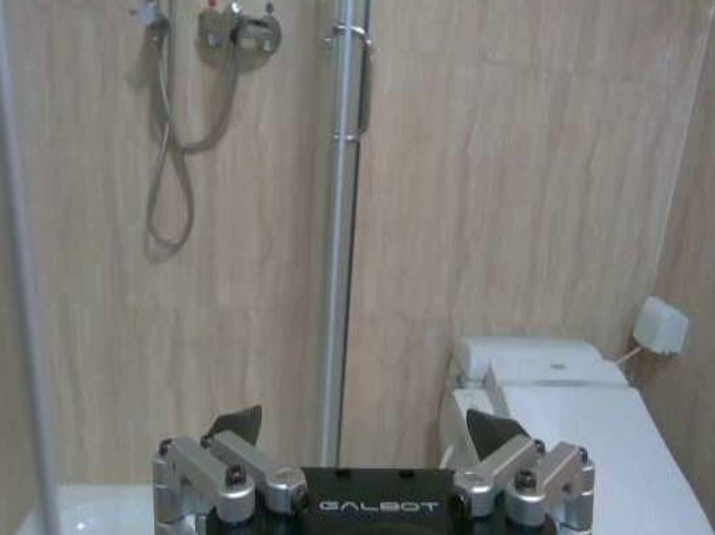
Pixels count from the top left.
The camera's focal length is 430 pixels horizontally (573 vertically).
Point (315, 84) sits 121.4cm from the camera.
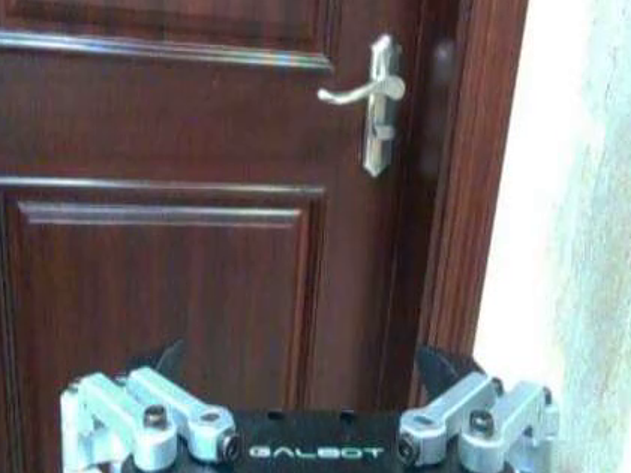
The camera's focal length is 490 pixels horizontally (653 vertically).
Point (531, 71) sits 64.8cm from the camera.
